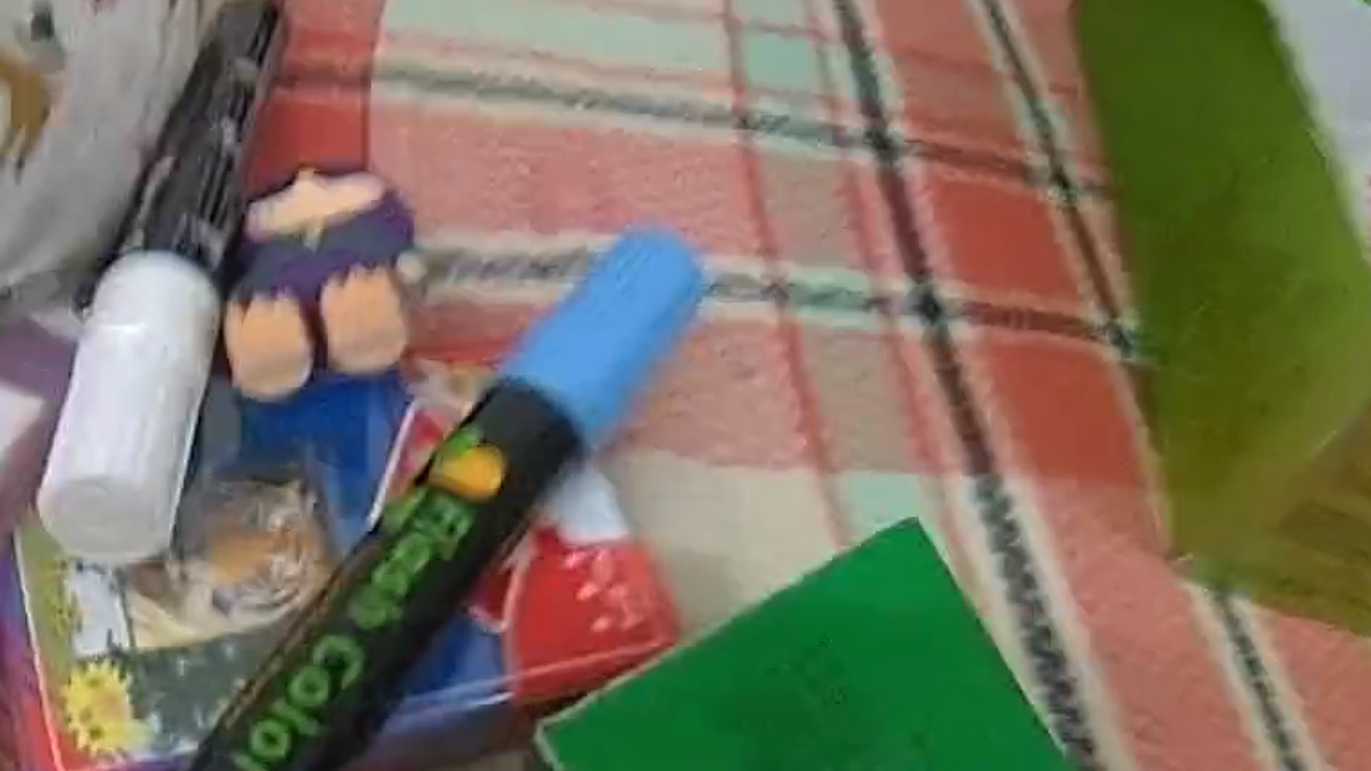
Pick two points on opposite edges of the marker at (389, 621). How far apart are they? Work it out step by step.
True size ≈ 1.4 cm
Edges: (332, 578), (427, 651)
Apparent size = √((427 − 332)² + (651 − 578)²) = 120 px
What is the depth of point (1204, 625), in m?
0.243
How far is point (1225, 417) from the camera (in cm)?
24.4
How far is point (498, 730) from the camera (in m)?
0.171
